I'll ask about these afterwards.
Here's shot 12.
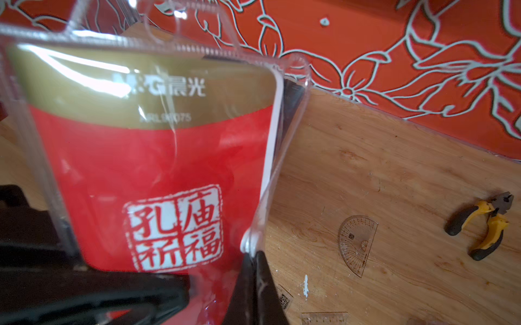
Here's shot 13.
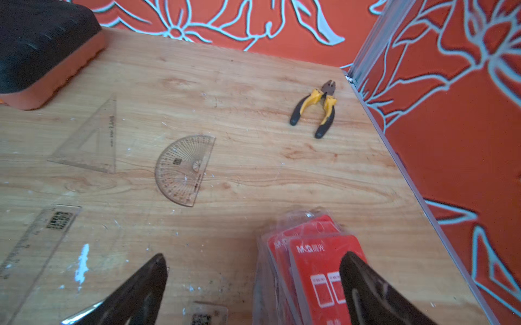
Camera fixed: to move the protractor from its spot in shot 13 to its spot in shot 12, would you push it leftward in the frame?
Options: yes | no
no

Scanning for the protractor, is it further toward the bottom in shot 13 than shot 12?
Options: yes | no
no

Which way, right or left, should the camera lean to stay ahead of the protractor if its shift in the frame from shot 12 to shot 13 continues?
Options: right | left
left

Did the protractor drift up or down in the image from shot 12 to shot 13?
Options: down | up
up

